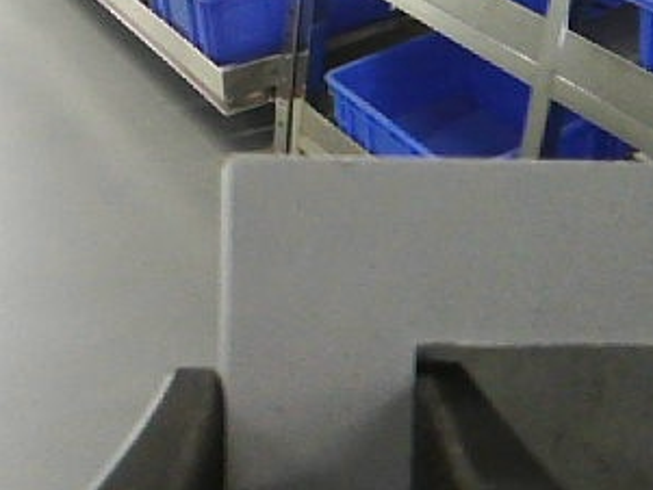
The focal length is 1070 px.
Point <3, 42> is at a depth of 8.7 feet.
Point <313, 217> has a depth from the camera of 0.4 feet.
The picture puts point <59, 421> at a depth of 5.1 feet.
The distance of point <454, 350> from point <3, 42> is about 8.9 feet.
From the viewpoint of this photo, point <309, 449> is 0.4 feet away.
Point <454, 350> is at a depth of 0.4 feet.
The picture puts point <163, 16> at a depth of 7.5 feet.
